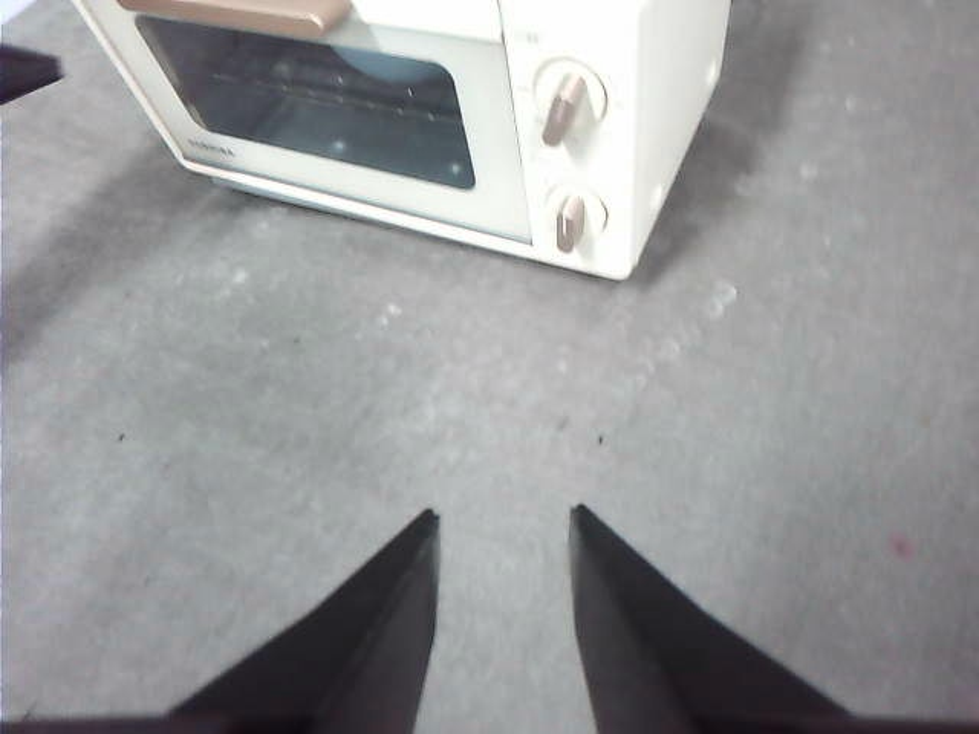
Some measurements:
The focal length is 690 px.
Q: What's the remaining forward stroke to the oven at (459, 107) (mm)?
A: 291 mm
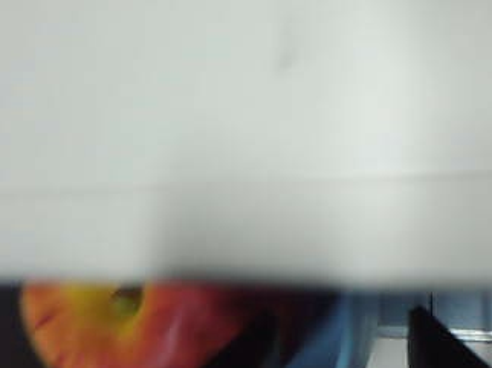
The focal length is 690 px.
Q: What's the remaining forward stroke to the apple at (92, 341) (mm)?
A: 28 mm
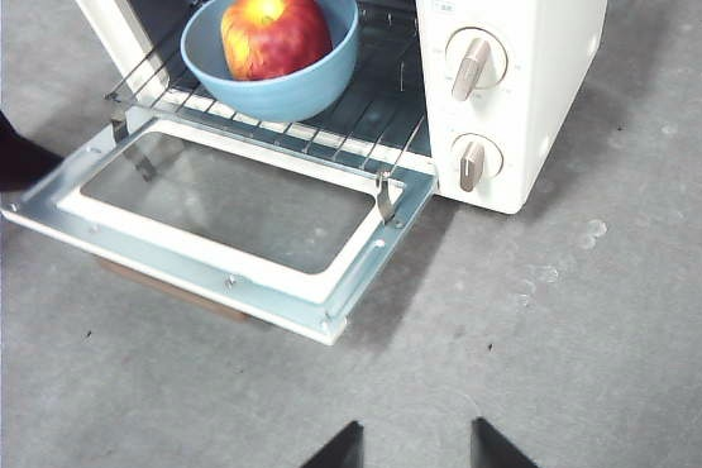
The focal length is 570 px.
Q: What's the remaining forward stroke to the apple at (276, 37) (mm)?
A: 297 mm
